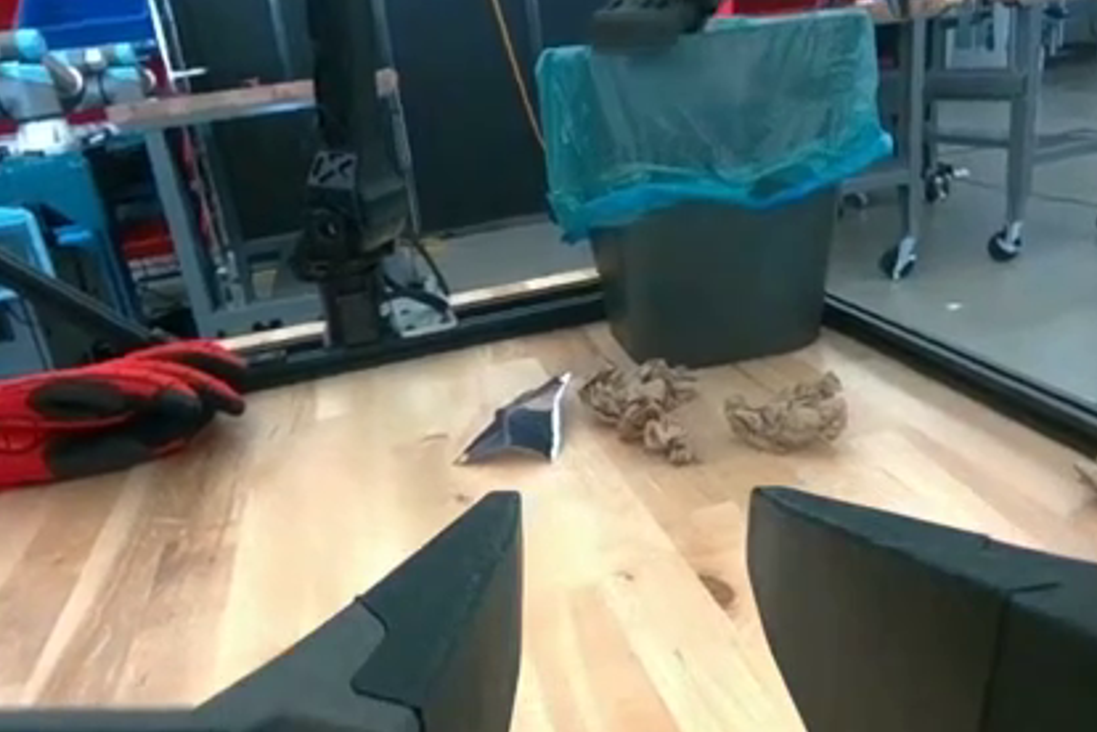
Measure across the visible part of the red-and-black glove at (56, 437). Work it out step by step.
Actual size ≈ 7.5 cm
Opposite edges: (43, 373), (64, 477)
Size in the image = √((64 - 43)² + (477 - 373)²) = 106 px
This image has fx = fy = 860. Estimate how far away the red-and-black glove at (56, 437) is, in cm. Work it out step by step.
Depth = focal length × actual size / size in the image = 860 × 7.5 / 106 = 60.8 cm
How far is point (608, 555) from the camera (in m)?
0.431
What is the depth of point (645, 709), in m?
0.329
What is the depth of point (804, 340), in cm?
65.9
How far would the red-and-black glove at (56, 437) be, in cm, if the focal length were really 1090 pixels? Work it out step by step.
Depth = focal length × actual size / size in the image = 1090 × 7.5 / 106 = 77.1 cm
